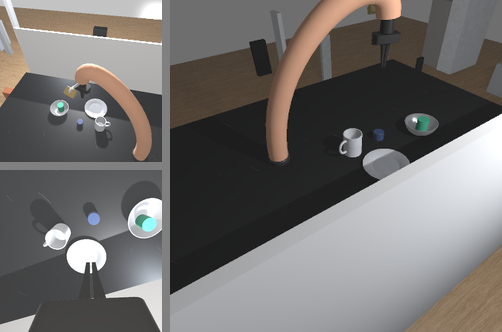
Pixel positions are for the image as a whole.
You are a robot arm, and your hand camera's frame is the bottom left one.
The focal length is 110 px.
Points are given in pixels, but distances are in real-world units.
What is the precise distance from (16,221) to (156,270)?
27.36 inches

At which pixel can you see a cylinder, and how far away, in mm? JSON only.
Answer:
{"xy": [93, 218], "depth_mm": 432}

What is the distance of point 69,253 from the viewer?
535 mm

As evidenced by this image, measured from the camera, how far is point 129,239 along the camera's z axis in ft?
1.630

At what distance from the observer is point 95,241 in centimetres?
49.9

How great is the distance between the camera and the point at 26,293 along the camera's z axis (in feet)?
2.256

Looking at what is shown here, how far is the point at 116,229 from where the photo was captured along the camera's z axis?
48.1 centimetres

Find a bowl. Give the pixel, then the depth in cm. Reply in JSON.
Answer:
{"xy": [150, 210], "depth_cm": 43.0}

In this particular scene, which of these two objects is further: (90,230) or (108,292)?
(108,292)

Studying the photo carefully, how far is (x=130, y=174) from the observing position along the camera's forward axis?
0.388 meters

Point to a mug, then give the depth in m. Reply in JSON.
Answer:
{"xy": [57, 236], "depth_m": 0.512}

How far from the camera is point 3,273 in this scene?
2.067 feet

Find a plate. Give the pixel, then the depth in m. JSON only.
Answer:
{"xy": [86, 254], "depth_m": 0.542}

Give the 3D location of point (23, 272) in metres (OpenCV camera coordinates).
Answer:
(-0.296, 0.110, 0.619)

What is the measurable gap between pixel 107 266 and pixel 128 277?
13.7 centimetres

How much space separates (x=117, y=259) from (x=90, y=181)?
35.4cm

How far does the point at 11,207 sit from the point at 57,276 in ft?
1.212

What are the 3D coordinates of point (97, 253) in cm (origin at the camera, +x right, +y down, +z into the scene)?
(7.8, 1.3, 53.6)

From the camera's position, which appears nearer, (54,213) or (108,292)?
(54,213)

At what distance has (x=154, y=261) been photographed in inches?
21.19
